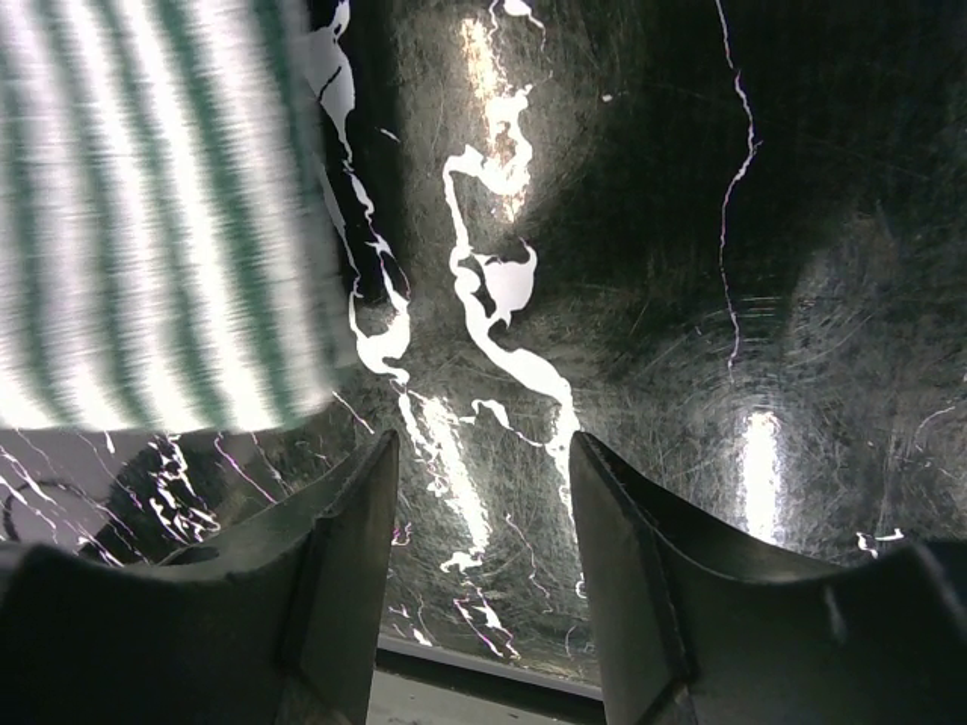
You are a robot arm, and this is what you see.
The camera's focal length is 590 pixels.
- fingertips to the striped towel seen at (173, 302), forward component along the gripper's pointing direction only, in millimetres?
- 26 millimetres
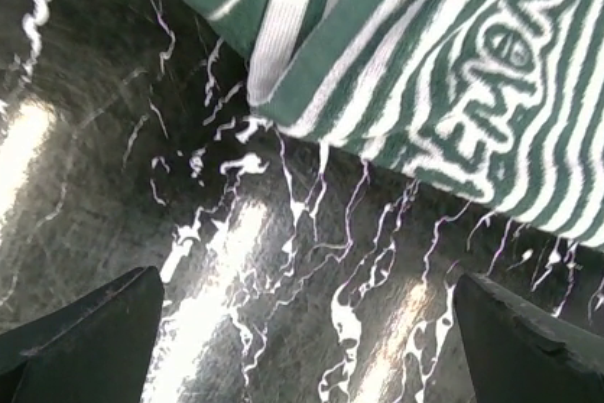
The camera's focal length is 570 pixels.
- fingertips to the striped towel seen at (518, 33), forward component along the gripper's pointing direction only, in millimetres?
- 181 millimetres
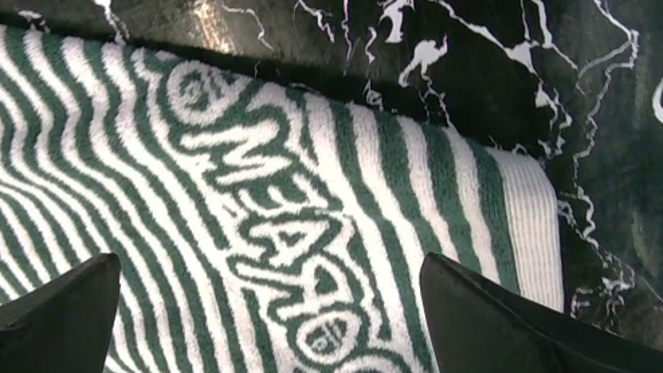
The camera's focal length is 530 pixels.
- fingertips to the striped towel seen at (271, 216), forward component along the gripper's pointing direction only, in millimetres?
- 73 millimetres
